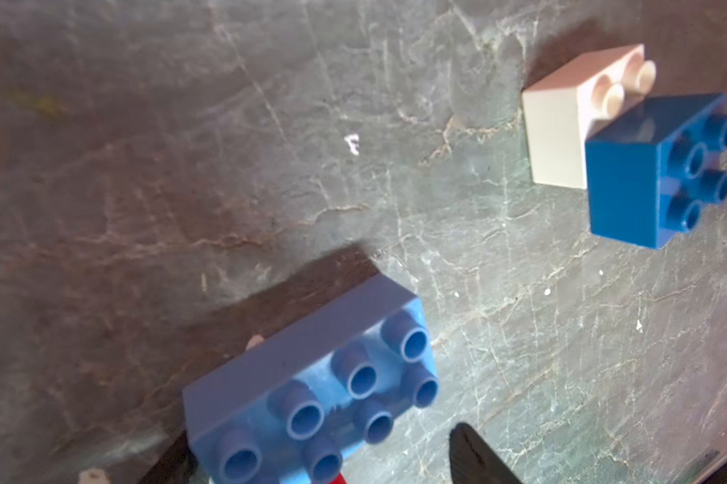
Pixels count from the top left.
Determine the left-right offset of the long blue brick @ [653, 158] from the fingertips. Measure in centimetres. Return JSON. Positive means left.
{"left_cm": -8.9}
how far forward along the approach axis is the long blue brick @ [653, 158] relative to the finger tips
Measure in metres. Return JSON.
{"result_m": 0.035}
